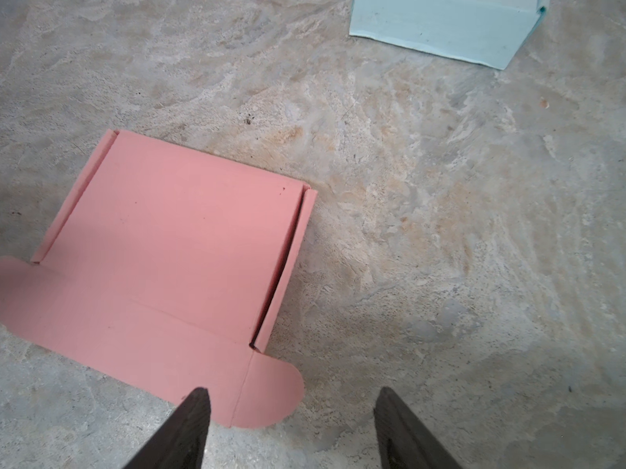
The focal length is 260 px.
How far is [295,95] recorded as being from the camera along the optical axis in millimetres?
257

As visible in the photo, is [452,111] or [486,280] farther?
[452,111]

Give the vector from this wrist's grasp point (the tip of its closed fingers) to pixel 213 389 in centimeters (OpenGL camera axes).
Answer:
(-4.3, -2.1, -4.2)

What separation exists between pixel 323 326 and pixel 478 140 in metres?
0.200

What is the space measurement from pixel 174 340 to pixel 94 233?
0.283 feet

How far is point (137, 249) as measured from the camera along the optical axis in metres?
0.155

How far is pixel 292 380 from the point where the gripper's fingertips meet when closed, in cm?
5.0

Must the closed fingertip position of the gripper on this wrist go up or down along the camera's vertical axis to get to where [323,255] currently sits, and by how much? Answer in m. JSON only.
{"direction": "up", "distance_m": 0.040}

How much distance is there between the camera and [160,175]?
0.174 meters

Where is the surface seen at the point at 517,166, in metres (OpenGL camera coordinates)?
(0.166, 0.051, -0.239)

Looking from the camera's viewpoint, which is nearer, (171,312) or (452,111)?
(171,312)

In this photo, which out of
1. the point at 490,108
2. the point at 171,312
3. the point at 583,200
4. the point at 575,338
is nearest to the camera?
the point at 171,312

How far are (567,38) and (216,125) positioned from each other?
1.124ft

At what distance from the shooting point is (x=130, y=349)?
136 millimetres

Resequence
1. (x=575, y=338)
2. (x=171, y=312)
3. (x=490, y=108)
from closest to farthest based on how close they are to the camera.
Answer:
(x=171, y=312) < (x=575, y=338) < (x=490, y=108)

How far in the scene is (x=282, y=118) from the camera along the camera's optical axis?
0.811 ft

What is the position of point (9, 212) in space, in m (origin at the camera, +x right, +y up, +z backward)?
(-0.261, 0.019, -0.202)

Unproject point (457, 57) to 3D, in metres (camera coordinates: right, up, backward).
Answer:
(0.133, 0.155, -0.276)

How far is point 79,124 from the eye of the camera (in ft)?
0.775

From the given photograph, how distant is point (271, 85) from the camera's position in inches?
10.24

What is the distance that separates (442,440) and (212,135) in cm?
27.8

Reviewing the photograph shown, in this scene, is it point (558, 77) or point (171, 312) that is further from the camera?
point (558, 77)

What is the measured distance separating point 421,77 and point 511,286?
0.623ft

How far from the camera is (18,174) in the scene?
0.706 ft

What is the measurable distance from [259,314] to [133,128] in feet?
0.698

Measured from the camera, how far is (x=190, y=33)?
0.281 metres

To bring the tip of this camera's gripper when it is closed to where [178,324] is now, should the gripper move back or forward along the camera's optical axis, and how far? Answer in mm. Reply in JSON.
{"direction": "forward", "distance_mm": 52}
